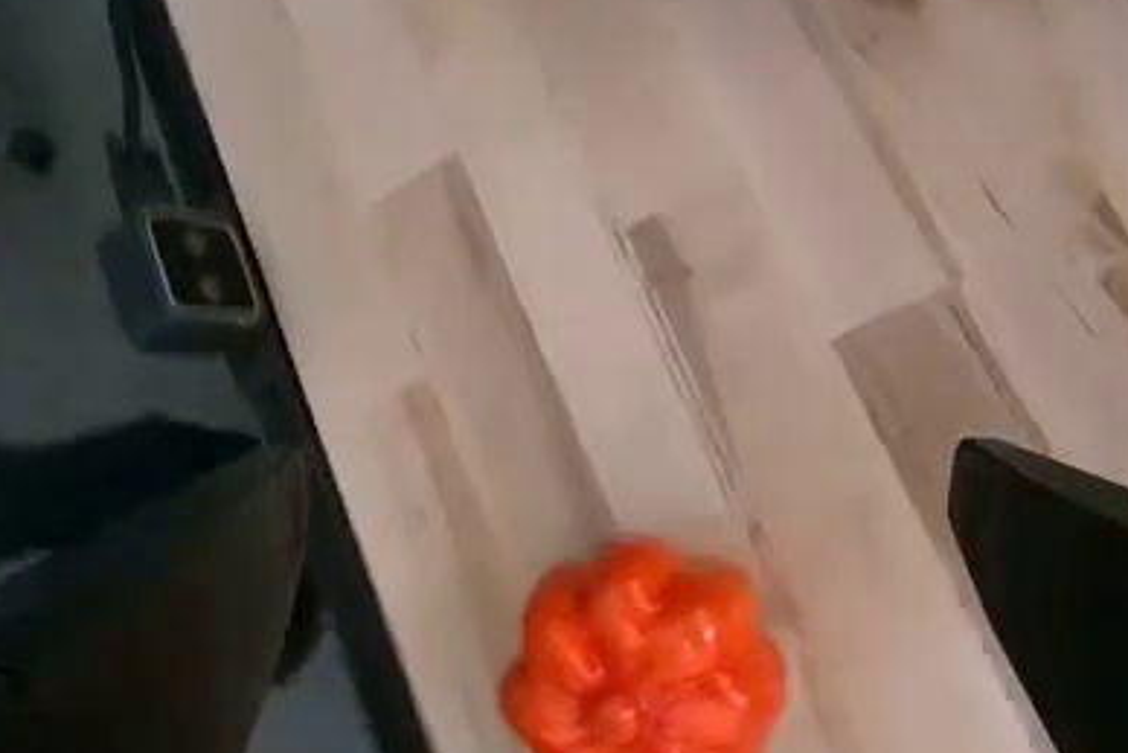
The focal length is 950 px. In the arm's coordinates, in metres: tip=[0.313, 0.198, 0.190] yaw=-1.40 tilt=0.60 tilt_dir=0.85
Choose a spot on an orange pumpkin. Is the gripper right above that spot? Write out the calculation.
Orange pumpkin: pixel (646, 675)
Going straight down, the gripper lands at: (849, 441)
Error right in the picture: about -0.047 m
Error up in the picture: about -0.061 m
Picture right, in the arm's axes = (cos(yaw), sin(yaw)) = (cos(-1.40), sin(-1.40)) = (0.170, -0.985)
Picture up, in the arm's axes = (-sin(yaw), cos(yaw)) = (0.985, 0.170)
Move = error right * picture right + error up * picture up = -0.047 * (0.170, -0.985) + (-0.061) * (0.985, 0.170) = (-0.068, 0.036) m
New position = tip + move = (0.313, 0.198) + (-0.068, 0.036) = (0.245, 0.234) m
Length of the move = sqrt((-0.068)^2 + 0.036^2) = 0.077 m
Lined up (within 0.02 m)? 0.077 >= 0.02, so no
